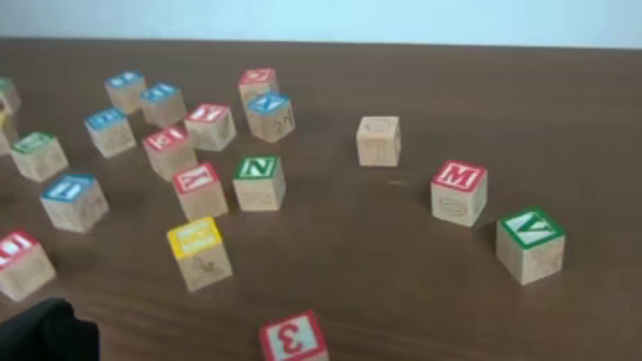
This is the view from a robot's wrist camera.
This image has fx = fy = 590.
[INFO] sensor-to-surface at (270,299) distance (inches): 15.2
[INFO] the surface at (635,185) depth estimate (inches): 16.3
[INFO] the surface at (587,252) z-depth (inches): 14.6
